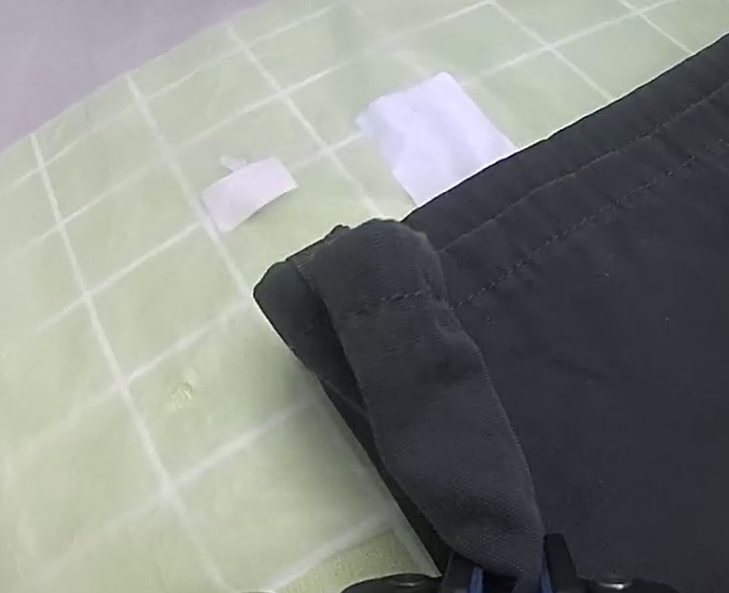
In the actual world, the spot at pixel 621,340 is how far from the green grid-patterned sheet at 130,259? 15.4 cm
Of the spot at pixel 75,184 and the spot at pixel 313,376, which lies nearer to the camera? the spot at pixel 313,376
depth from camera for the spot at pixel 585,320 17.7 cm
